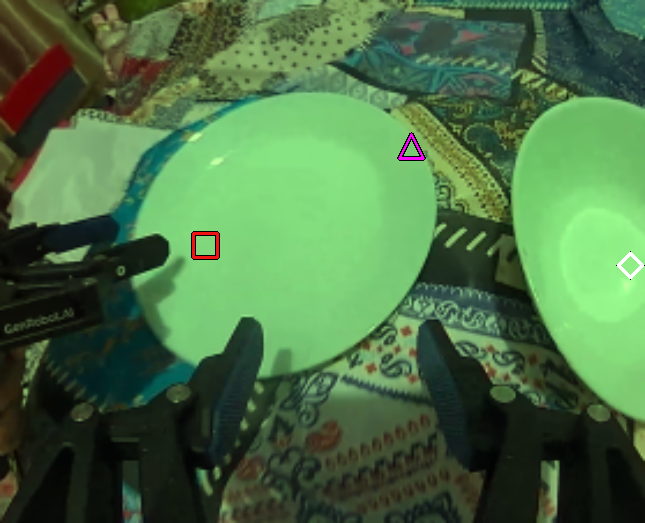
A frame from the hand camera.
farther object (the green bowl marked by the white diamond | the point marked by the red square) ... the point marked by the red square
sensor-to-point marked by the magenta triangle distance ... 178 millimetres
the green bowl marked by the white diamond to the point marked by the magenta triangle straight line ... 138 millimetres
